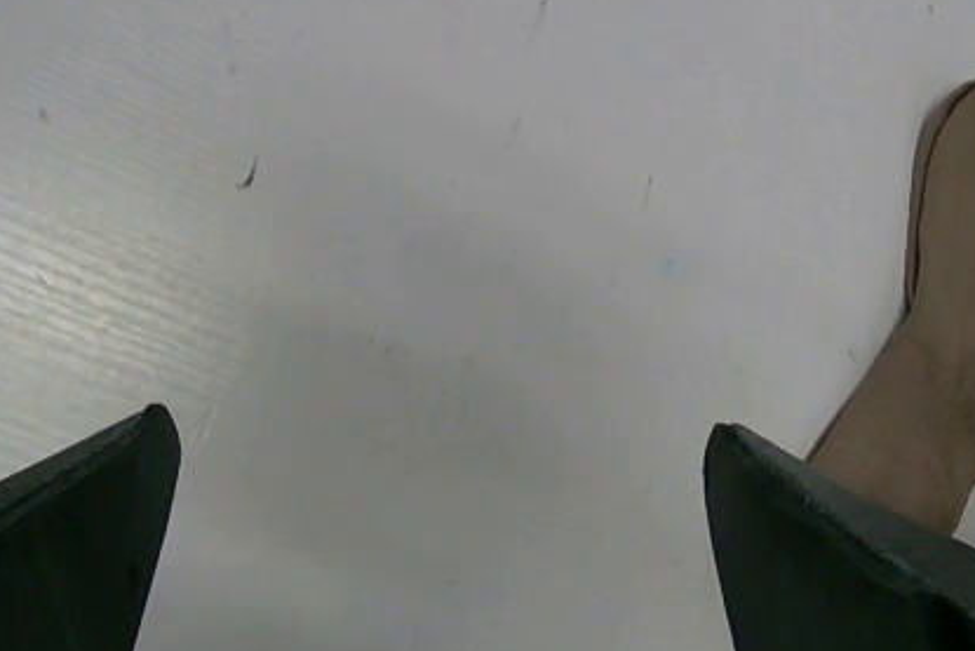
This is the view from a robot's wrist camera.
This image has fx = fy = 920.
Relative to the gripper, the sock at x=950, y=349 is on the right.
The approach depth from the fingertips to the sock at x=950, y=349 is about 0.191 m.
